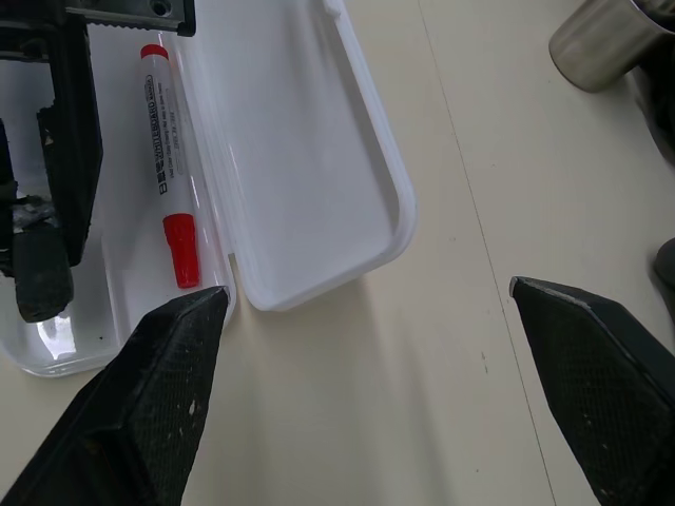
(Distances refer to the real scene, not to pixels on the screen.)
Could you work out the distance between point x=327, y=366 and point x=577, y=338? A rough figure will do. Reply in plain English.
Answer: Roughly 138 mm.
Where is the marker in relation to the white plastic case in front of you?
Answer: The marker is lying inside the open white case.
Depth to the red marker near x=168, y=159, please. A rough figure will do. Reply in plain English.
Answer: Around 191 mm.
depth check: point x=195, y=300 beyond point x=145, y=103?
Answer: no
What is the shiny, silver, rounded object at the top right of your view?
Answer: A metal cup or similar container
what is distance between point x=248, y=169 and the red marker near x=168, y=159
A rough figure will do. Reply in plain English.
Answer: That's roughly 39 mm.
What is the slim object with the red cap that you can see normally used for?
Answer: Writing on a whiteboard
